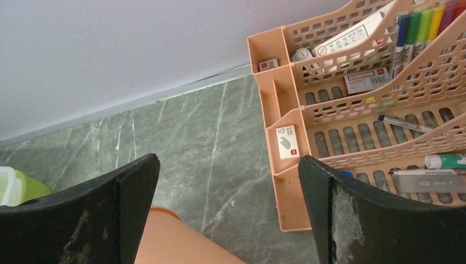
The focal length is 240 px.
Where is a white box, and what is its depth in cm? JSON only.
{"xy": [288, 149], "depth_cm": 37.7}
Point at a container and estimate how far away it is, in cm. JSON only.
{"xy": [172, 246], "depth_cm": 24.3}
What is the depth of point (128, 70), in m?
0.498
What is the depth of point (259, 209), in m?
0.400
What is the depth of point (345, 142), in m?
0.392
